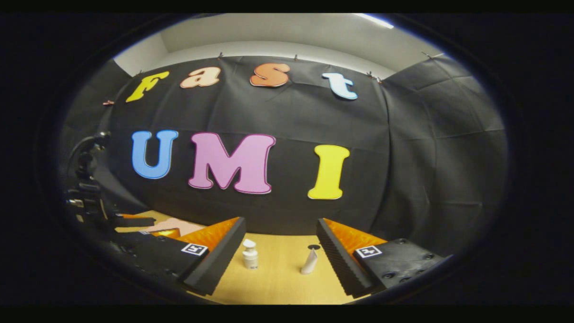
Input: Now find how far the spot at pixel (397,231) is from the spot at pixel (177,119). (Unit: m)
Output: about 1.327m
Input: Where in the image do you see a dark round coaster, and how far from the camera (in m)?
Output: not found
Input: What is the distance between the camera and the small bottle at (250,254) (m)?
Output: about 0.360m
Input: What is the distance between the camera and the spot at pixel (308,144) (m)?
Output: about 0.649m
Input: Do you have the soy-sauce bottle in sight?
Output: no
